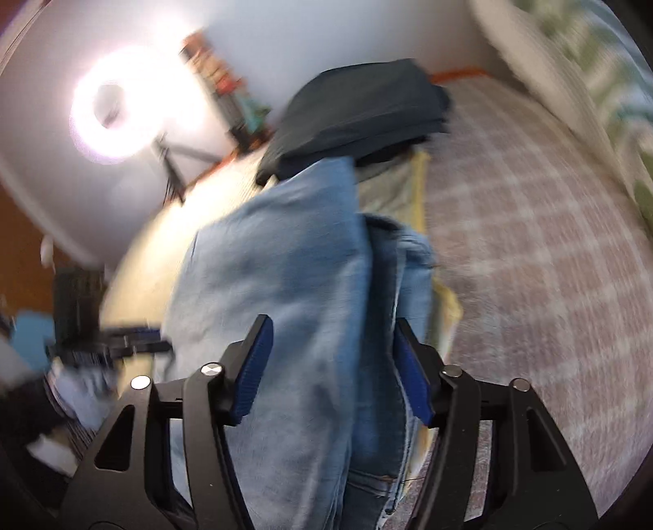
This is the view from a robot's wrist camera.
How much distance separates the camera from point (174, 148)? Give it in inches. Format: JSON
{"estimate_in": 20.6}

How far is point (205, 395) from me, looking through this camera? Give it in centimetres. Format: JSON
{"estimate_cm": 6.3}

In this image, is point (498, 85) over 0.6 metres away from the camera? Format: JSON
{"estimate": false}

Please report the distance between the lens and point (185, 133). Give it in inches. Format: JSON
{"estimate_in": 19.2}

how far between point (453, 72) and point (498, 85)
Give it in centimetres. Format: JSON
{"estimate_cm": 12.9}

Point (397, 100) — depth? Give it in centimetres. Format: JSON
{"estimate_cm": 21.7}

